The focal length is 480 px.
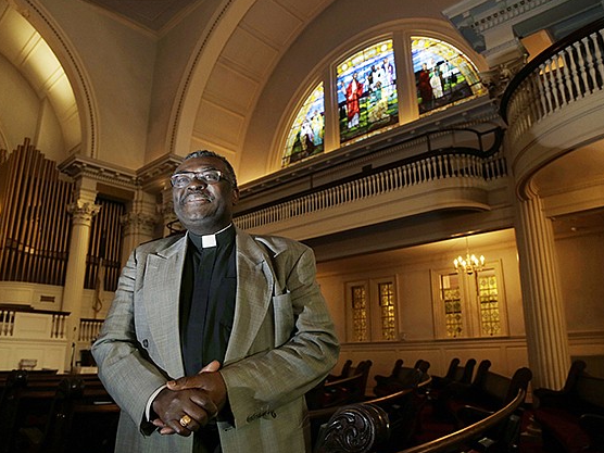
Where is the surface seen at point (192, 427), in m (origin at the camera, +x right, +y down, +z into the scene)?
(-0.23, 0.43, 1.02)

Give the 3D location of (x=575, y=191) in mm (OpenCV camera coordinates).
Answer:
(3683, -469, 6560)

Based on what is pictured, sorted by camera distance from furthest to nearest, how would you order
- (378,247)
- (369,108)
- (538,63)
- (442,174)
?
(369,108), (378,247), (442,174), (538,63)

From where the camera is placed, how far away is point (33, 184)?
39.9 ft

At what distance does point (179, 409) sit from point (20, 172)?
43.0 feet

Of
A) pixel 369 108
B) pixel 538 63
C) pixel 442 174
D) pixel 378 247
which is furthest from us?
pixel 369 108

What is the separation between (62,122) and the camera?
1509cm

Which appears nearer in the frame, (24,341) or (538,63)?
(538,63)

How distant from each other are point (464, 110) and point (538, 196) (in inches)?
120

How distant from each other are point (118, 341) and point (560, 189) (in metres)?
6.70

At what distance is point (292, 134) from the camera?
13357 millimetres

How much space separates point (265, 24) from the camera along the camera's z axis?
13.0m

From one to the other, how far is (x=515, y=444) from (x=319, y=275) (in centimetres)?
1055

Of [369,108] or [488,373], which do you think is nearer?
[488,373]

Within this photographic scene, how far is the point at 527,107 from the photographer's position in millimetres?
5749

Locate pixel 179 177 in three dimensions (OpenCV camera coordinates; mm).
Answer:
(-368, -147, 1434)

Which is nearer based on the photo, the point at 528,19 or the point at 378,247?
the point at 528,19

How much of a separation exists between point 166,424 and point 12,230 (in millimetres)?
12295

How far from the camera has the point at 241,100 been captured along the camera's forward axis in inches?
555

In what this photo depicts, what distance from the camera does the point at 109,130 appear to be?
12.7m

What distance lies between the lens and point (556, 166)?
5.85 metres

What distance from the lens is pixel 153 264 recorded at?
1.40 metres

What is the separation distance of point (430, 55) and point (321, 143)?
3377mm
